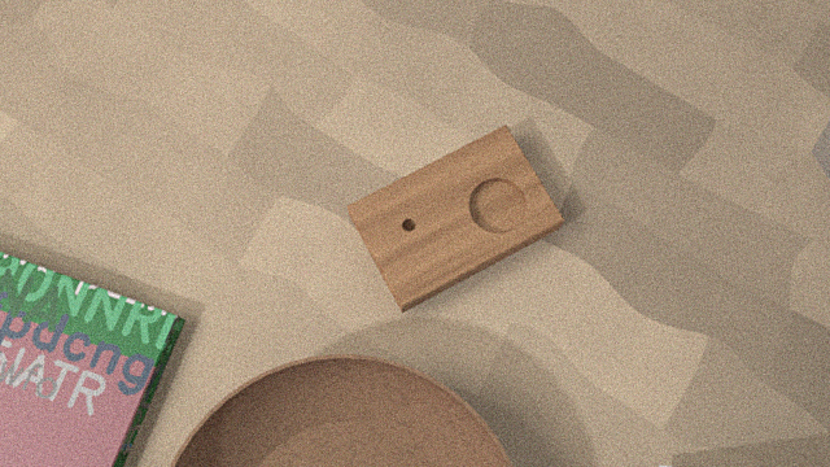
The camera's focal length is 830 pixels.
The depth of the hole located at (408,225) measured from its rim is 0.2 inches.
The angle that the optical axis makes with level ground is 75°.
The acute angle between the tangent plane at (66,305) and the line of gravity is 90°.
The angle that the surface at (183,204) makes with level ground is 0°.
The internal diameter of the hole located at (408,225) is 0.2 inches.
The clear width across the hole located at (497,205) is 0.8 inches.
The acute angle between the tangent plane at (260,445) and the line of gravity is 53°.
